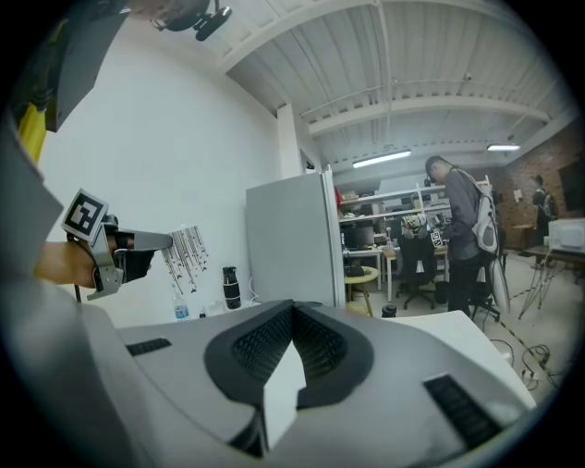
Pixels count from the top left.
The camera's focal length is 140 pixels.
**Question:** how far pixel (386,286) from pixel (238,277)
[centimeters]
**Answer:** ~264.9 cm

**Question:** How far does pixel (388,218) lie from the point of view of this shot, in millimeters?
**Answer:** ~2608 mm

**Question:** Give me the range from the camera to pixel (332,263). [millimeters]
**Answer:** ~695 mm

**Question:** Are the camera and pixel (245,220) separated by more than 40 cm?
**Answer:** Yes

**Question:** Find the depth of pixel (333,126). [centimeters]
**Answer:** ~175.9 cm

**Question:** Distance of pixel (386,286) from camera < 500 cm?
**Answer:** Yes

